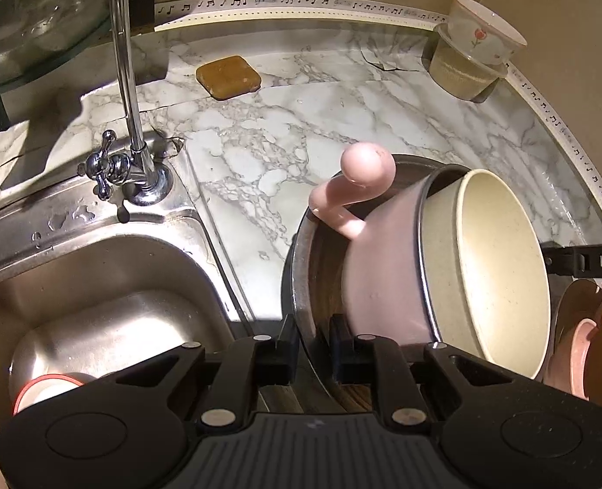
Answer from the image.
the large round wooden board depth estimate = Can't see any large round wooden board.
pink handle (x, y) = x=357, y=184
the steel sink seen at x=100, y=284 distance from the point at x=264, y=176 = 18.6cm.
the brown soap bar seen at x=228, y=77 → the point at x=469, y=390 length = 30.2cm.
